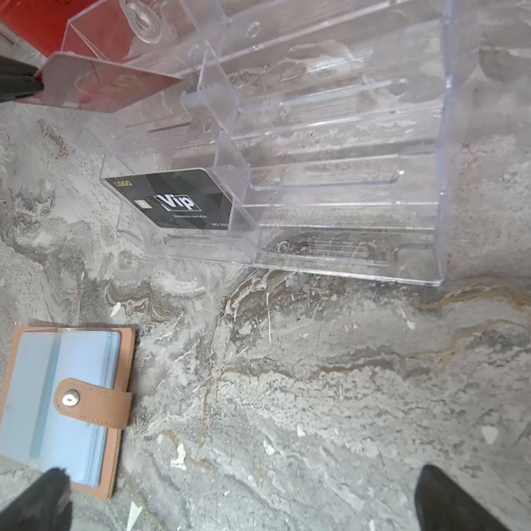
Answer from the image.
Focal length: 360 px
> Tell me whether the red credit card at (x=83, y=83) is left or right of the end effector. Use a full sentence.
To grasp the red credit card at (x=83, y=83), the jaws have to slide left.
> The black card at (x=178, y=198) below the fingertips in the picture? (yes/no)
No.
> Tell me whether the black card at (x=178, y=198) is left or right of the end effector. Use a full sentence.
To grasp the black card at (x=178, y=198), the jaws have to slide left.
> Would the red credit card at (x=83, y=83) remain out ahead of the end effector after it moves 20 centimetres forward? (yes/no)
No.
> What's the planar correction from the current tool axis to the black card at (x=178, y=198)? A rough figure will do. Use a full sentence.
In gripper coordinates, pointing the fingers straight at the black card at (x=178, y=198) calls for a shift of 4 centimetres left and 4 centimetres up.
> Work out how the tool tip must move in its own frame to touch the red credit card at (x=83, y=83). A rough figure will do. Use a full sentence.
The TCP reaches the red credit card at (x=83, y=83) after a tool-frame translation of 8 centimetres left, 9 centimetres up and 13 centimetres forward.
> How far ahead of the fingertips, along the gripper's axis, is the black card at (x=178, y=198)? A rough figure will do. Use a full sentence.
Depth-wise, along the approach, the black card at (x=178, y=198) lies in front of the fingers by 15 centimetres.
